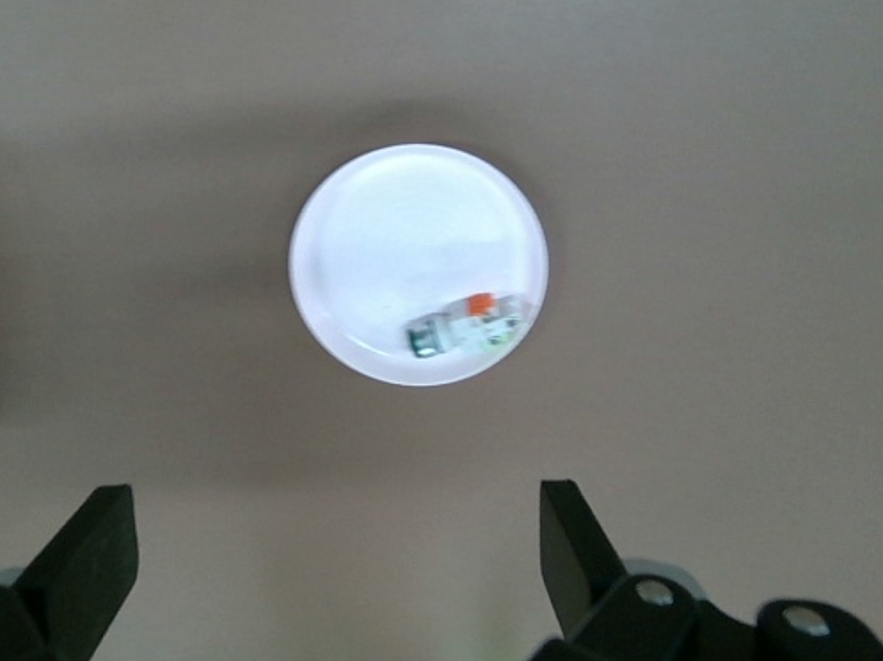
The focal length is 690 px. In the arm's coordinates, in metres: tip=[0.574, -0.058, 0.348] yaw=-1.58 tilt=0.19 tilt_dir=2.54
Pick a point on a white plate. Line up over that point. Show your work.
White plate: pixel (416, 228)
Spot straight below the gripper: (412, 198)
Gap right in the picture ~ 0.003 m
Gap up in the picture ~ -0.022 m
Picture right, in the arm's axes = (cos(yaw), sin(yaw)) = (cos(-1.58), sin(-1.58)) = (-0.009, -1.000)
Picture up, in the arm's axes = (-sin(yaw), cos(yaw)) = (1.000, -0.009)
Move = gap right * picture right + gap up * picture up = 0.003 * (-0.009, -1.000) + (-0.022) * (1.000, -0.009) = (-0.022, -0.003) m
Target = tip + move = (0.574, -0.058) + (-0.022, -0.003) = (0.552, -0.061) m
Distance to move = sqrt((-0.022)**2 + (-0.003)**2) = 0.022 m
Lined up before the move (within 0.02 m)? 0.022 >= 0.02, so no
